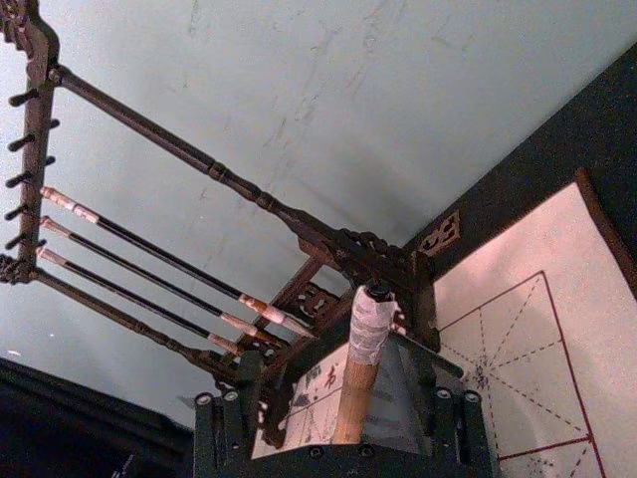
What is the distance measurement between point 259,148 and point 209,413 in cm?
30.5

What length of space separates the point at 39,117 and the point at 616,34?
418mm

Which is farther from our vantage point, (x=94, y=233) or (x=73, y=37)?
(x=94, y=233)

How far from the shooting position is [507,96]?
0.316 metres

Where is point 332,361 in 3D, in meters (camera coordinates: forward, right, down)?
(0.438, 0.019, 0.137)

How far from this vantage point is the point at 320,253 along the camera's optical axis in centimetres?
30.8

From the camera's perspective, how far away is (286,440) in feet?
1.454

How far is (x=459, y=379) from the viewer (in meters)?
0.249

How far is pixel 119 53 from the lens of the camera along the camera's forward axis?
0.357 meters

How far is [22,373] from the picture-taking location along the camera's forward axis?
901 mm

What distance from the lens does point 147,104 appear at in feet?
1.267

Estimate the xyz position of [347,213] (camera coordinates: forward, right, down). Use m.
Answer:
(0.430, 0.035, -0.028)

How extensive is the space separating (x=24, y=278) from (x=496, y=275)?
0.461 metres

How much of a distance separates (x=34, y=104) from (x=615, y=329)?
38.0cm

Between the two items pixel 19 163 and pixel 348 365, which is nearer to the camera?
pixel 348 365

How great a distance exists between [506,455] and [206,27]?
36.8 centimetres

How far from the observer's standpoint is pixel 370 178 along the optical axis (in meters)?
0.395

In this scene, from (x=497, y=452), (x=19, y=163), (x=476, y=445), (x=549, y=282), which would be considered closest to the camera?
(x=476, y=445)

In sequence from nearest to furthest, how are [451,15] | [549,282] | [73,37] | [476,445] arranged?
[476,445], [549,282], [451,15], [73,37]

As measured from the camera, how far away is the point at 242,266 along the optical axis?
0.526 meters

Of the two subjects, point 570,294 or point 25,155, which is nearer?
point 570,294

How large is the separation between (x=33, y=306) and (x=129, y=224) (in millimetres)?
377

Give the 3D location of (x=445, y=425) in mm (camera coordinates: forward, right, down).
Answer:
(126, 42, 60)
